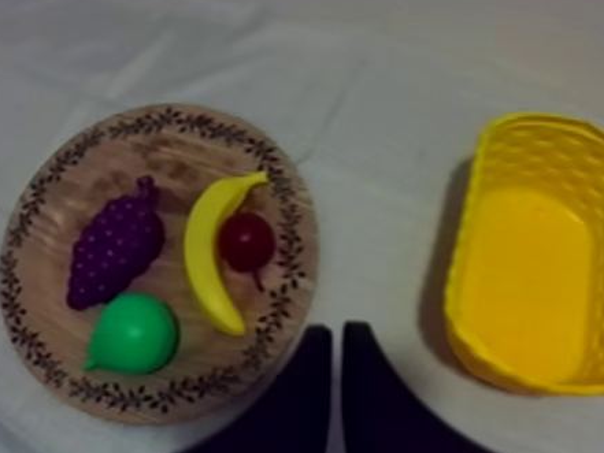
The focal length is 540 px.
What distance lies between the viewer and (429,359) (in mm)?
418

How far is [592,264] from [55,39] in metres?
0.656

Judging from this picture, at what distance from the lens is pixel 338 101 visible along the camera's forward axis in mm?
527

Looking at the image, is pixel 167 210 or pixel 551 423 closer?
pixel 551 423

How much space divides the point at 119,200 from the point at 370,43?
1.038 feet

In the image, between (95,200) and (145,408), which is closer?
(145,408)

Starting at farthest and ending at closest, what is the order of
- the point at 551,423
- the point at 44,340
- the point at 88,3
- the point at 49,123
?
the point at 88,3, the point at 49,123, the point at 44,340, the point at 551,423

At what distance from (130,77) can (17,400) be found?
354mm

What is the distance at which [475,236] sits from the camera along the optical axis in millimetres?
458

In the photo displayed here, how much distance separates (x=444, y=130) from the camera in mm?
511

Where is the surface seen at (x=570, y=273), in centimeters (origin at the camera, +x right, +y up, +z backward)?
(24.3, -4.4, -44.1)

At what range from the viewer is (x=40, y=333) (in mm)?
428

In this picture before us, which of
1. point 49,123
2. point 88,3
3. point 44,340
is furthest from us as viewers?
point 88,3

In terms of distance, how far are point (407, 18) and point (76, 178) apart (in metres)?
0.403

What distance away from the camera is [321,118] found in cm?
52.0

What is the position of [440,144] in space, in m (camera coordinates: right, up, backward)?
(0.134, 0.080, -0.504)

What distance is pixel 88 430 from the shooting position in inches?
15.73

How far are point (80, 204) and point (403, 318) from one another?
0.319 m

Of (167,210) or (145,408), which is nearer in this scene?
(145,408)

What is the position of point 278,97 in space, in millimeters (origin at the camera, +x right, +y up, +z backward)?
(-25, 131, -532)

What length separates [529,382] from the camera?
0.305 m

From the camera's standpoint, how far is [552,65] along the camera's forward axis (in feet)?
1.708

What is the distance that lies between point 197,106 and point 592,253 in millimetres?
407
